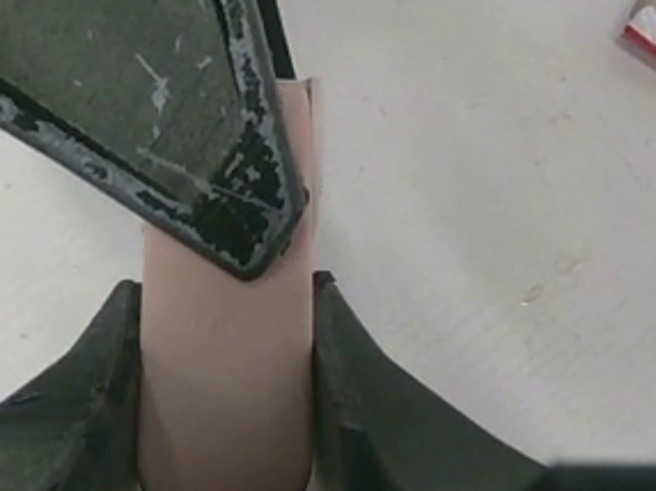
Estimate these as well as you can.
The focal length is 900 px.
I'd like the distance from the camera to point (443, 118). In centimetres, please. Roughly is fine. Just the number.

26

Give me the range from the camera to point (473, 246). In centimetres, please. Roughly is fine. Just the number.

25

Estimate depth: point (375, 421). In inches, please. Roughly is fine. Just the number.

4

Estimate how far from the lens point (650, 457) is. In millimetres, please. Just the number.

240

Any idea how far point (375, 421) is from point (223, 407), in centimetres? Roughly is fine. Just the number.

3

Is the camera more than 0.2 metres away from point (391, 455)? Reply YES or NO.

NO.

